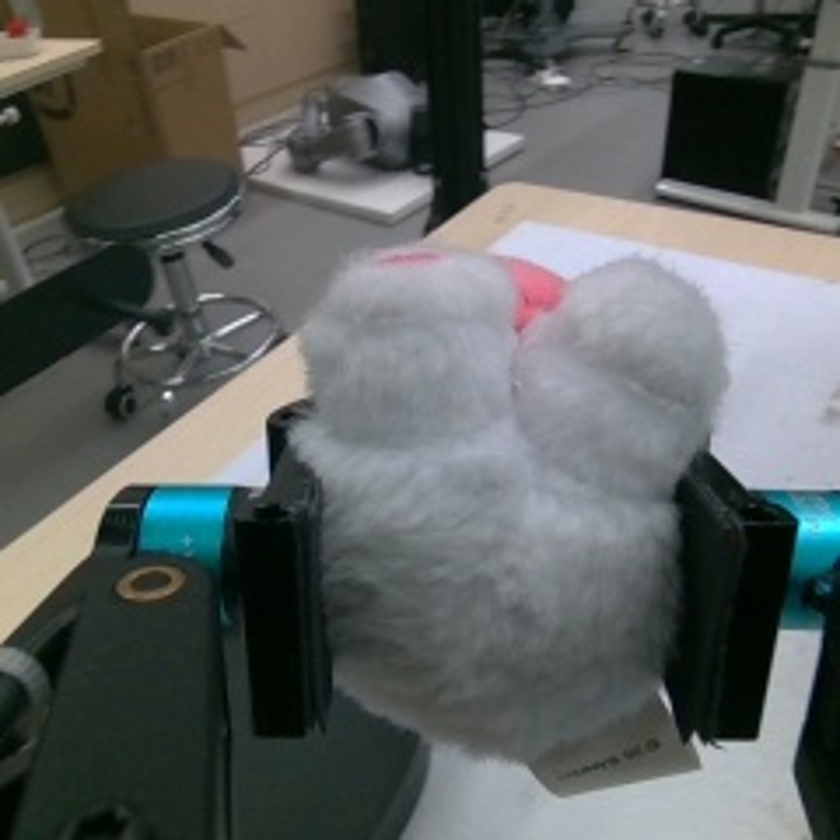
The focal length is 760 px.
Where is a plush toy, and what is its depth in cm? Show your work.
Position in the image: (516, 386)
Edges: (493, 752), (518, 263)
Apparent size = √((518 - 493)² + (752 - 263)²) = 490 px
Real size ≈ 6.1 cm
Depth = focal length × real size / apparent size = 760 × 6.1 / 490 = 9.5 cm
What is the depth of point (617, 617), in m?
0.083
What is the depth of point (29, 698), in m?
0.064
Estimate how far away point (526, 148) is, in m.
2.576
